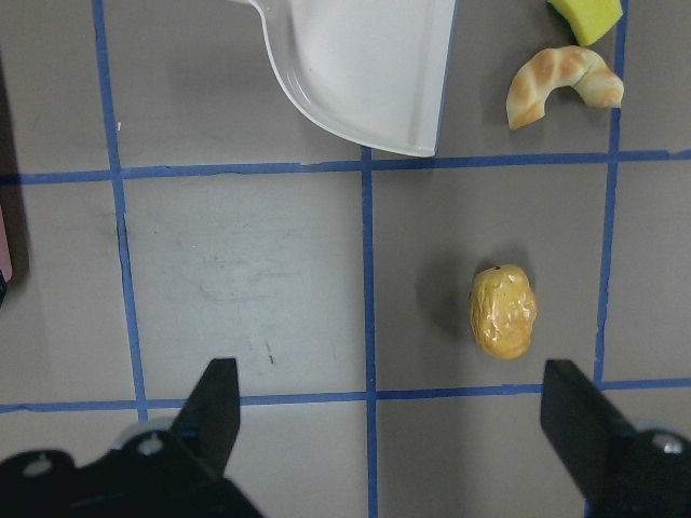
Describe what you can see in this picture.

Your two dark gripper fingers are over a grey surface marked with a blue grid, where there is a white dish, a curved pastry-like item, a yellow-brown lumpy oval object, and part of a yellow-green object.

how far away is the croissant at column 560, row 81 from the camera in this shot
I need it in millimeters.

426 mm

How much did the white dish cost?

Can't tell from the photo.

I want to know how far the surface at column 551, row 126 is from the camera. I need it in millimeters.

491 mm

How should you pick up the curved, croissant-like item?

Close your fingers gently across its thick middle so you don't crush it if it's soft.

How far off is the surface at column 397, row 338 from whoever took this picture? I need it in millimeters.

505 mm

